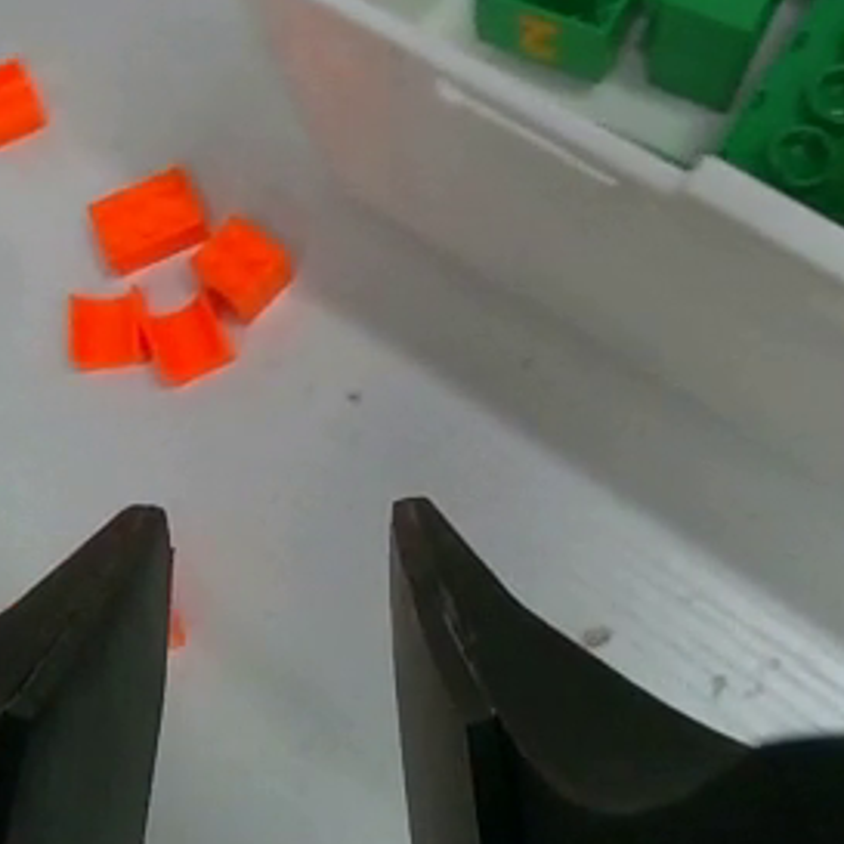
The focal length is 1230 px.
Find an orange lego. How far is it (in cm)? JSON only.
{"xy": [153, 221], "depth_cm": 27.3}
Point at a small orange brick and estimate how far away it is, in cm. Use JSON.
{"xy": [1, 97], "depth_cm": 29.4}
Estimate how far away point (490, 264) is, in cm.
25.9
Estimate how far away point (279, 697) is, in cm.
24.6
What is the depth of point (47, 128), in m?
0.296
